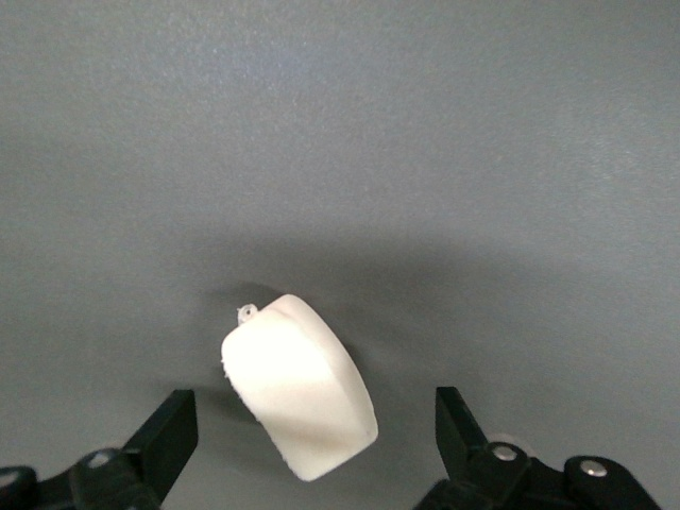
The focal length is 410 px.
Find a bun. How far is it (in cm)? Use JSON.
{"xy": [300, 400], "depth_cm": 13.3}
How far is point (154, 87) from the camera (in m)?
0.155
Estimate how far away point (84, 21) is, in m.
0.149
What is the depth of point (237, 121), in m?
0.159
